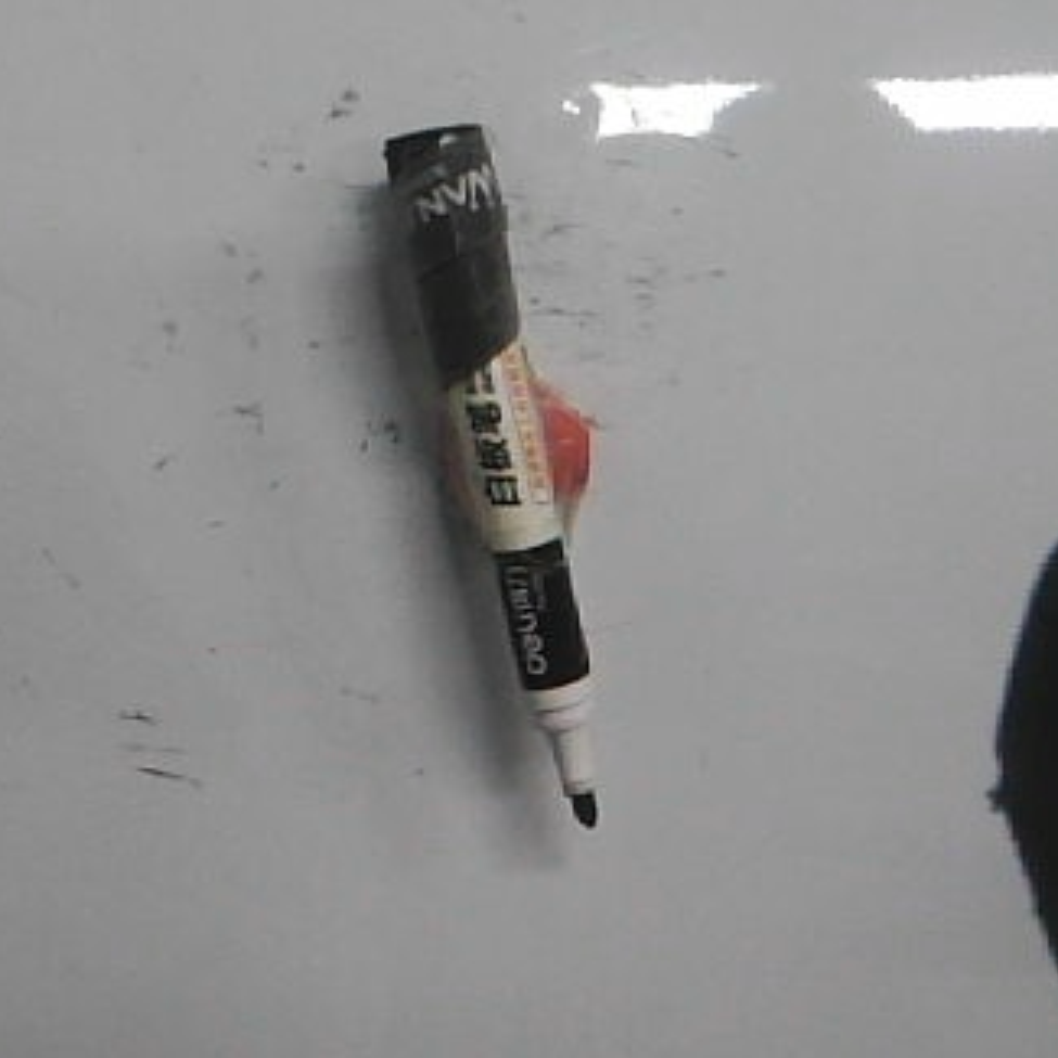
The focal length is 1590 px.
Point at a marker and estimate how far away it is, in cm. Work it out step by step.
Location: (444, 177)
Endpoints: (433, 131), (587, 824)
Size in the image = sqrt((587 - 433)^2 + (824 - 131)^2) = 710 px
Physical size ≈ 14.5 cm
Depth = focal length * physical size / size in the image = 1590 * 14.5 / 710 = 32.5 cm
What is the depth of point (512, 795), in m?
0.346
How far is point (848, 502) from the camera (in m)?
0.339
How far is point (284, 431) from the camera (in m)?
0.336
